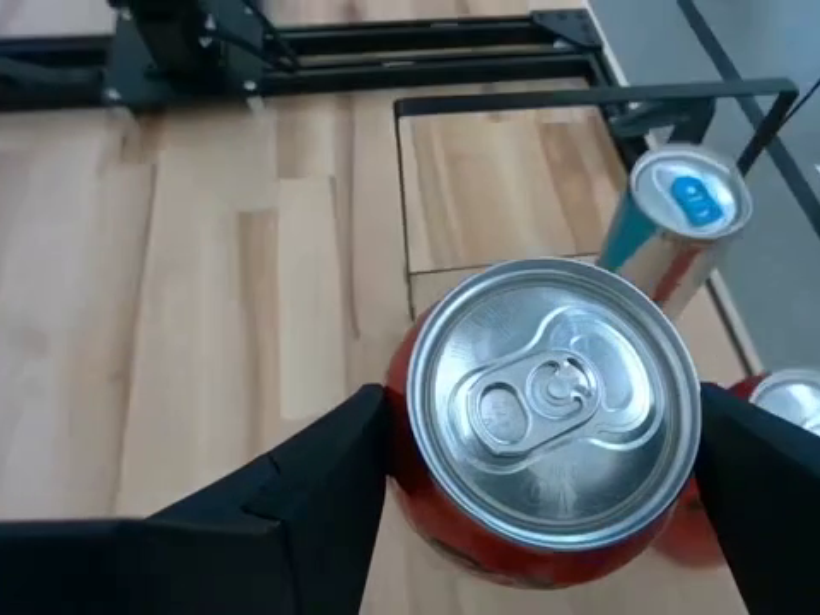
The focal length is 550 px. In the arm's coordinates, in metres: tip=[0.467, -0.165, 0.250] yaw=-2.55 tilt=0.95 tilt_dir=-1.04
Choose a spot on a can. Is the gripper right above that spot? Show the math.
Can: at (542, 383)
Spot straight below the gripper: (547, 404)
Offset right in the image ≈ -0.003 m
Offset up in the image ≈ -0.001 m
Image right, in the arm's axes = (cos(yaw), sin(yaw)) = (cos(-2.55), sin(-2.55)) = (-0.830, -0.558)
Image up, in the arm's axes = (-sin(yaw), cos(yaw)) = (0.558, -0.830)
Move = offset right × image right + offset up × image up = -0.003 × (-0.830, -0.558) + (-0.001) × (0.558, -0.830) = (0.002, 0.003) m
New position = tip + move = (0.467, -0.165) + (0.002, 0.003) = (0.469, -0.162) m
Length of the move = √(0.002² + 0.003²) = 0.004 m
Lined up (within 0.02 m)? 0.004 < 0.02, so yes
